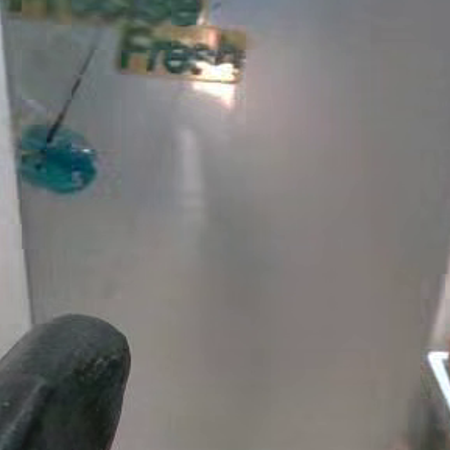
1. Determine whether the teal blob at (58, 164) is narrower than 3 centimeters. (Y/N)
N
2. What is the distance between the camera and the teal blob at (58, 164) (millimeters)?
The teal blob at (58, 164) sits about 603 millimeters away.
